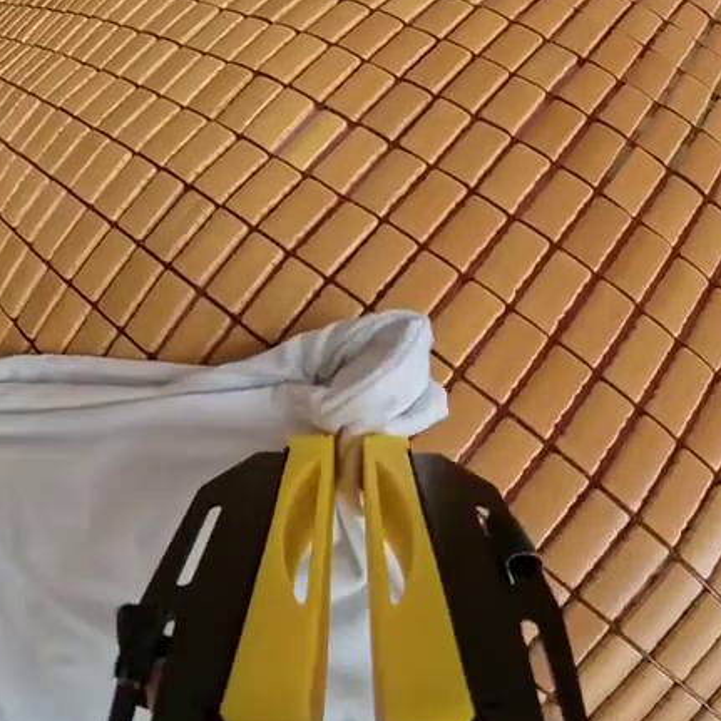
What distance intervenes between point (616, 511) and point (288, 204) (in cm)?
19.7

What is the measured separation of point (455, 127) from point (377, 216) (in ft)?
0.21

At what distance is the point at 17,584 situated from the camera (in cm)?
19.1

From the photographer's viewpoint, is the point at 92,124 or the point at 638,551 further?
the point at 92,124

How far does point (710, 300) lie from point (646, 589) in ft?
0.43

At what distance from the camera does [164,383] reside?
0.664ft

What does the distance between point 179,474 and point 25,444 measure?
0.10 metres

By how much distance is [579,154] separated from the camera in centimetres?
20.8

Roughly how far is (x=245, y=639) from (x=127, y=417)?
6.46 inches

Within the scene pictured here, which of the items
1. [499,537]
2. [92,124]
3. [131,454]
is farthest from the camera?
[92,124]

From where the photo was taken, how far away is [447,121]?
0.724 feet

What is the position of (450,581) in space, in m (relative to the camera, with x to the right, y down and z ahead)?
(0.016, 0.037, 0.073)

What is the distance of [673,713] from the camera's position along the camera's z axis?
0.14 meters

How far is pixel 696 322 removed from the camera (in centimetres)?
18.1

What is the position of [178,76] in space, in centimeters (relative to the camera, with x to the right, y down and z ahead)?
(-10.8, -17.6, 25.1)

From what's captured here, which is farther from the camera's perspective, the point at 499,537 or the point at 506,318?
the point at 506,318

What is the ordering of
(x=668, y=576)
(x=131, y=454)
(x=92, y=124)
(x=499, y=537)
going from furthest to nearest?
(x=92, y=124), (x=131, y=454), (x=668, y=576), (x=499, y=537)

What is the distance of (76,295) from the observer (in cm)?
22.3

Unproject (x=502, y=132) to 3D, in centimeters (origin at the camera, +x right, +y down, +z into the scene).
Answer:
(6.8, -11.3, 21.5)

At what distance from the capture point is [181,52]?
0.839ft

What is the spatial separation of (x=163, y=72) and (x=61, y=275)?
13.9 cm

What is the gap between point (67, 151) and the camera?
0.816 ft
